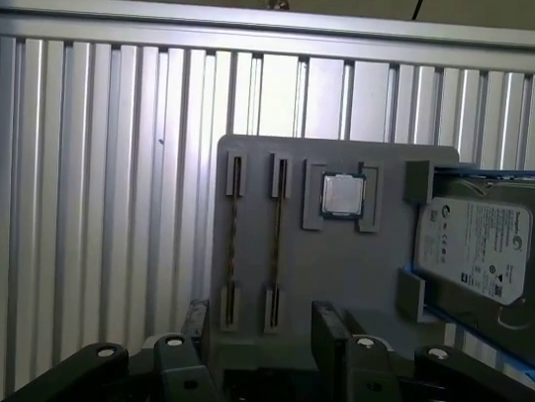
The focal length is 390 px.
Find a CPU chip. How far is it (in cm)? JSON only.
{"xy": [343, 195], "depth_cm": 31.9}
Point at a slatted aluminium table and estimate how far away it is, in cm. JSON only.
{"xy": [95, 197], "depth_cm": 33.2}
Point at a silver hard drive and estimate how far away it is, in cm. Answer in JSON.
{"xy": [480, 247], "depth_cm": 25.2}
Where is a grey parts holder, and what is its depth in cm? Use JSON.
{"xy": [312, 265], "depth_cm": 33.3}
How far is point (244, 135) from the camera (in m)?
0.328
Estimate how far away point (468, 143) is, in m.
0.338
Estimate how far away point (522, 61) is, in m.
0.338
